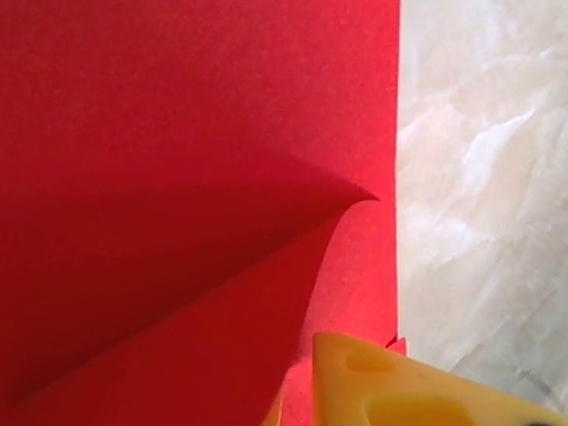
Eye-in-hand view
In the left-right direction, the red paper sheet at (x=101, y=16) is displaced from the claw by 1.8 cm left.
